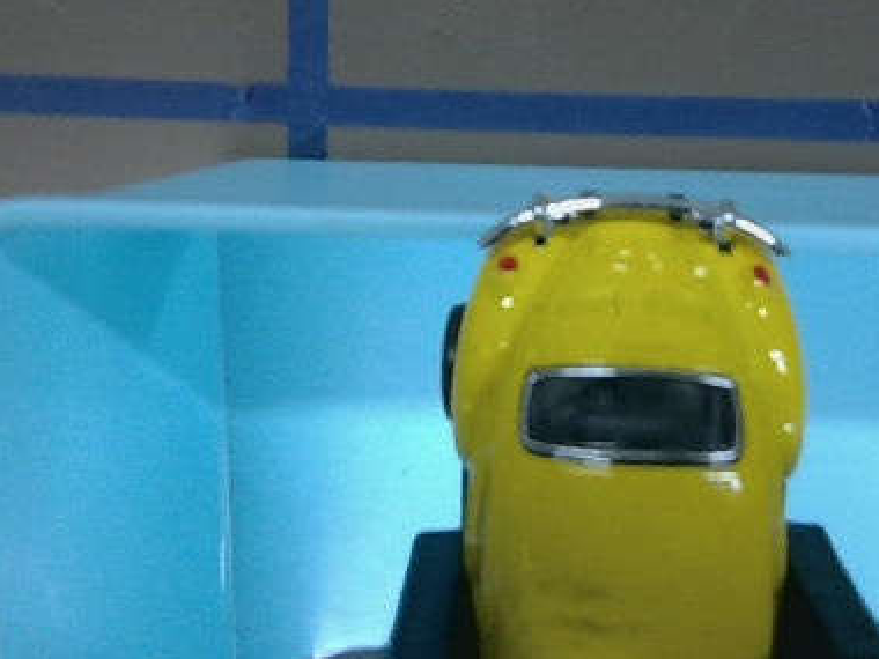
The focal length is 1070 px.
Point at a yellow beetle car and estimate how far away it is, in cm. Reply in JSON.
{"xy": [628, 375], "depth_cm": 13.5}
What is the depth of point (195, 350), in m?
0.26
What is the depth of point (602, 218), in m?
0.15
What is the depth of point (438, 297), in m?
0.27
